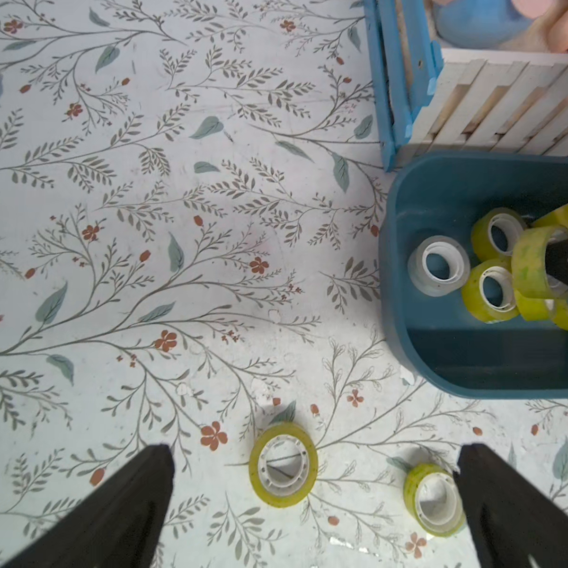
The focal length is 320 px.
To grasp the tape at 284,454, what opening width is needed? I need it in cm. 4.7 centimeters, roughly.
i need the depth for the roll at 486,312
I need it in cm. It's about 26.2 centimeters away.
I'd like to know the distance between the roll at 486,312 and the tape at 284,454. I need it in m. Somewhere around 0.191 meters.
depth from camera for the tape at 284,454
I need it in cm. About 23.5 centimeters from the camera.
